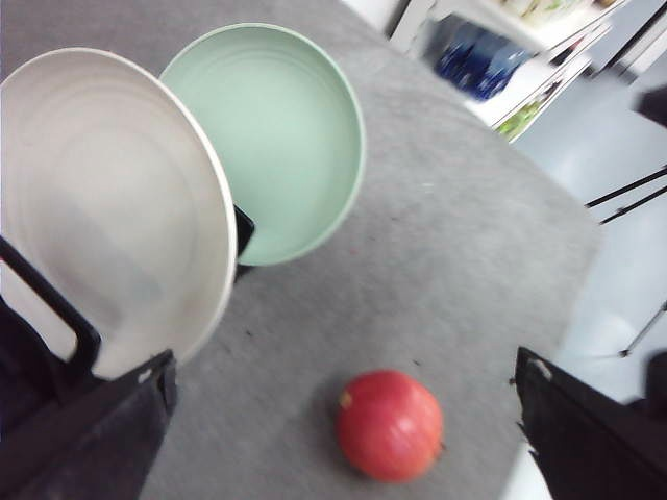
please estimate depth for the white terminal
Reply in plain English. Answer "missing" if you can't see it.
missing
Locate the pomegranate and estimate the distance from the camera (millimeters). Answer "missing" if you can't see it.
x=390, y=425, 347 millimeters
